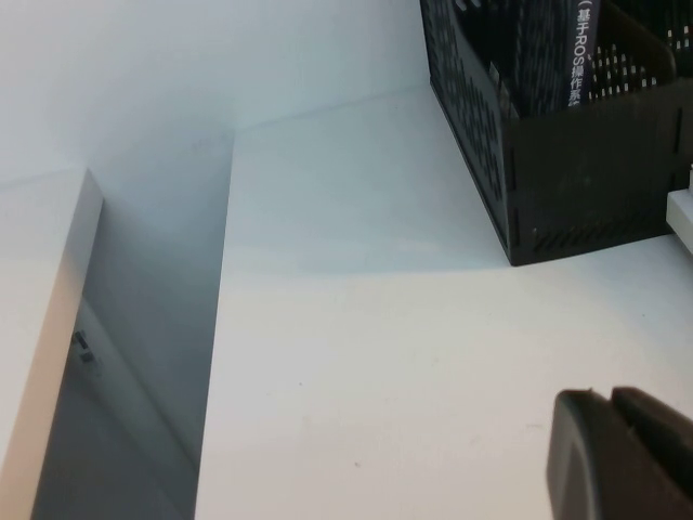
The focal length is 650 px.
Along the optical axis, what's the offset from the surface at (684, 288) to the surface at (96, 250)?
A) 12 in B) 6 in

A

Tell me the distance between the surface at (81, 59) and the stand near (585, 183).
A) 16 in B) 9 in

A

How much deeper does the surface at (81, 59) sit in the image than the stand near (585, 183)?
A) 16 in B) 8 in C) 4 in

B

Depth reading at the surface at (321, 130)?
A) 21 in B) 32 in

A

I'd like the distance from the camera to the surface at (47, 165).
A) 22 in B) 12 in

A

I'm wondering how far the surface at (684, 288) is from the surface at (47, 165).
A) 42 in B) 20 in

B

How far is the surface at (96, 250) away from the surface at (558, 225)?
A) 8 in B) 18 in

B

